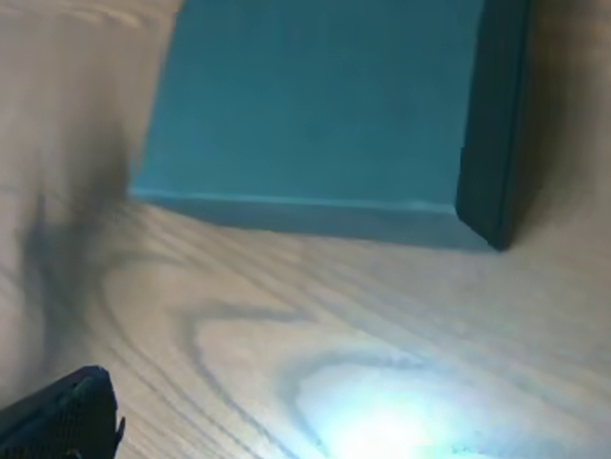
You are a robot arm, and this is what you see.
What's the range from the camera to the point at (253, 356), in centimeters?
approximately 36.0cm
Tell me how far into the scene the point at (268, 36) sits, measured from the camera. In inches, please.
approximately 11.6in
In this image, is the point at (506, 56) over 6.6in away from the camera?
yes
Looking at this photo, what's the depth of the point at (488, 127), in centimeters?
approximately 24.7cm
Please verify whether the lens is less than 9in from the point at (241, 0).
no
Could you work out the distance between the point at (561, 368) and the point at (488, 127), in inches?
approximately 4.8in
